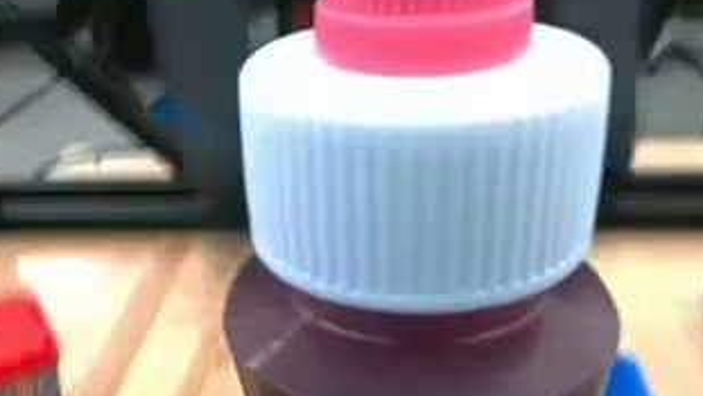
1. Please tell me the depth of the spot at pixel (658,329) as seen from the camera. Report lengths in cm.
43.9 centimeters.
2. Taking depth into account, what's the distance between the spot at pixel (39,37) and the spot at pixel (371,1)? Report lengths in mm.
520 millimeters.
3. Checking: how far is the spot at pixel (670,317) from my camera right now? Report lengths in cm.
44.8 centimeters.
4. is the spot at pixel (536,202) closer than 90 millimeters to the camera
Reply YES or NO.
YES.
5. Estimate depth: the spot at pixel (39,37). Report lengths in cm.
51.0 centimeters.
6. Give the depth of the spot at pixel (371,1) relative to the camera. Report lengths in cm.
4.9 centimeters.
